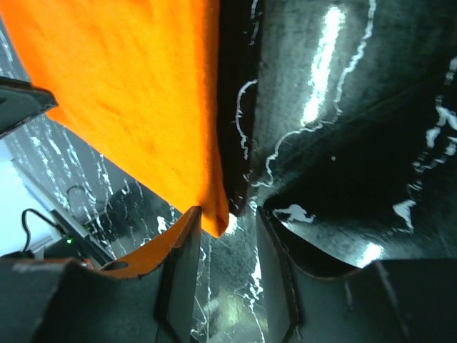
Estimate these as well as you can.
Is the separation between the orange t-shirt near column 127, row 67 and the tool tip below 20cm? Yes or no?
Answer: Yes.
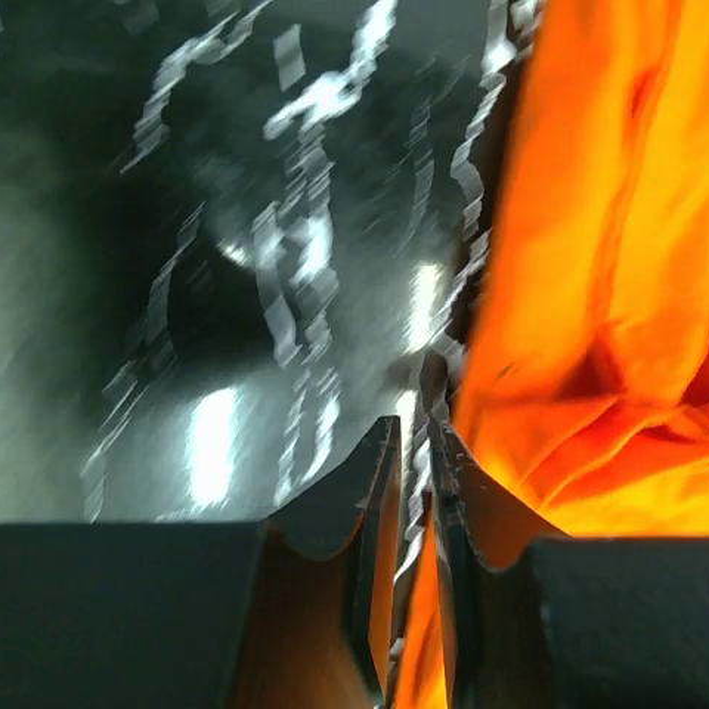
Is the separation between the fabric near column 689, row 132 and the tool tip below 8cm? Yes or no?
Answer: No.
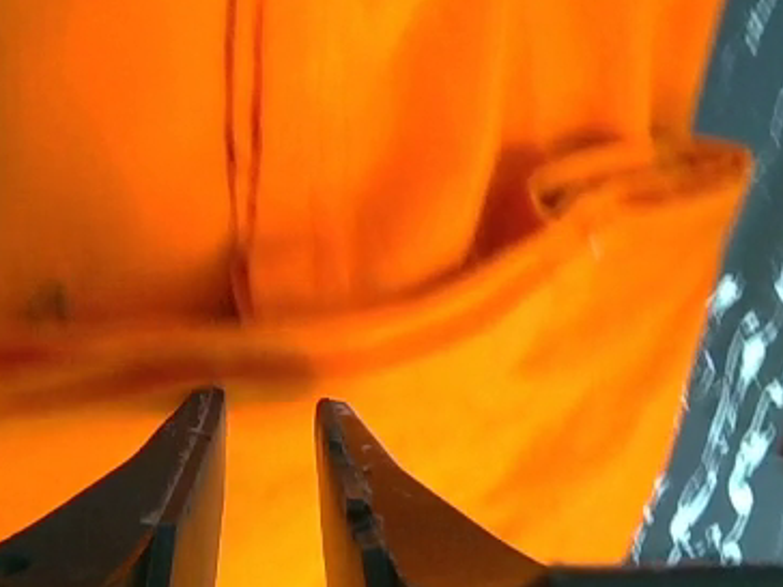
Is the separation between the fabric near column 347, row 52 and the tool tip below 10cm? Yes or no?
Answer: Yes.
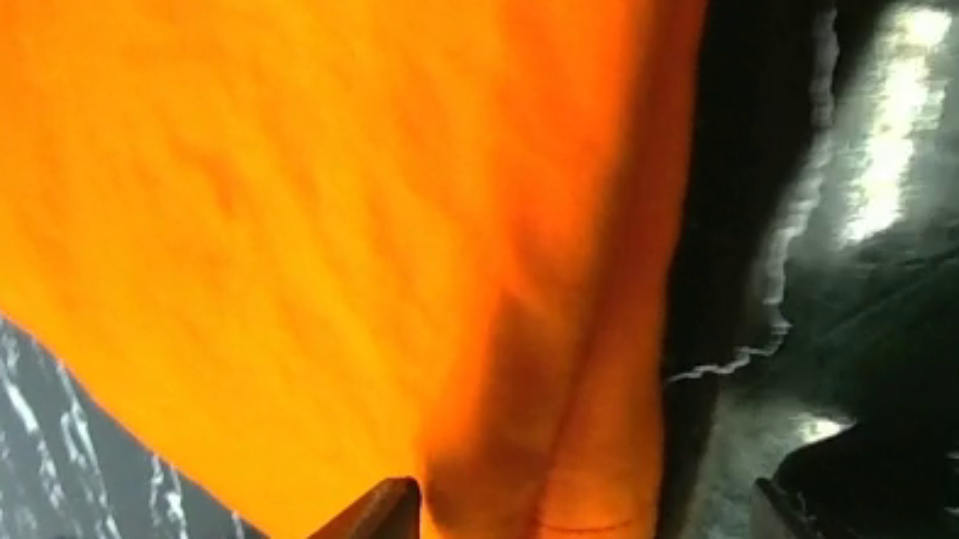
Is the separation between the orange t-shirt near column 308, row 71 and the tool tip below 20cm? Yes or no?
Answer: Yes.
